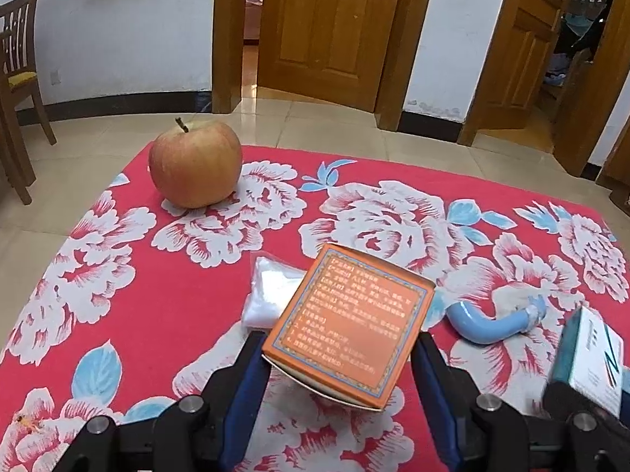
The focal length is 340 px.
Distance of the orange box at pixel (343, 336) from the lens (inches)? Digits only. 4.2
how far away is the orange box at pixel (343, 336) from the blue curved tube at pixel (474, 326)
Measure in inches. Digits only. 4.3
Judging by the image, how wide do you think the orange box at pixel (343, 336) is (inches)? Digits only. 1.7
